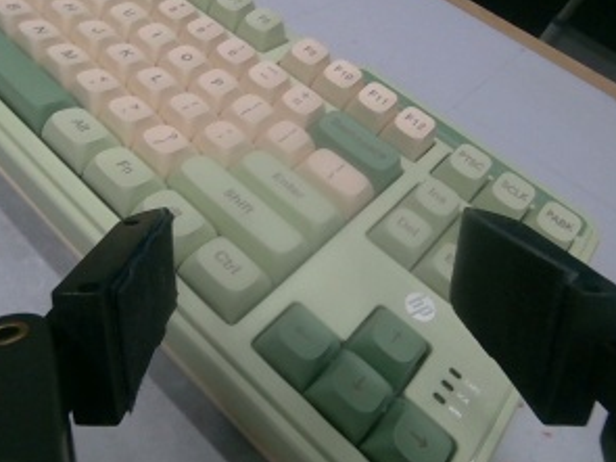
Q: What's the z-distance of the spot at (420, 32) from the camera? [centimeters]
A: 34.1 cm
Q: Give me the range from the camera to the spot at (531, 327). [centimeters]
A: 8.0 cm
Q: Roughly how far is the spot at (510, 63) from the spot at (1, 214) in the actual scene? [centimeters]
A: 34.9 cm
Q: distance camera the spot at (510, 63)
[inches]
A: 13.8 in
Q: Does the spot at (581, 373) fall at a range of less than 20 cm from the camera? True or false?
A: True
